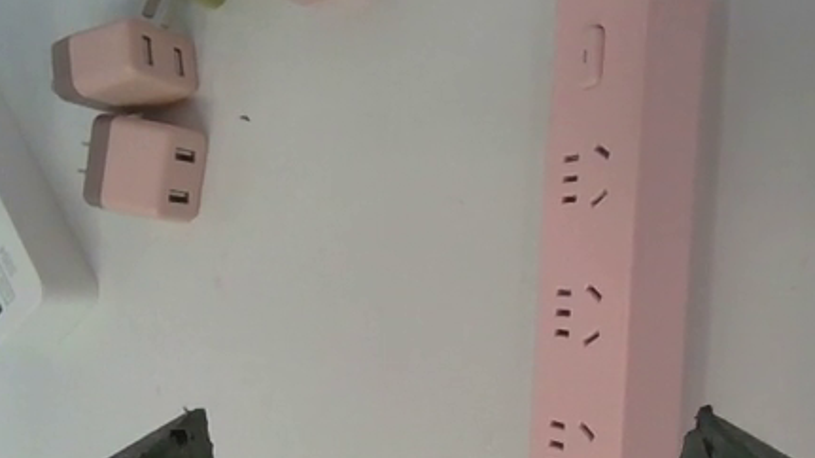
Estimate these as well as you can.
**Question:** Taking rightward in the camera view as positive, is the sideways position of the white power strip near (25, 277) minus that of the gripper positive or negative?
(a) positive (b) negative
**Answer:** b

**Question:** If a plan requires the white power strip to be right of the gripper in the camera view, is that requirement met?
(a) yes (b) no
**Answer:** b

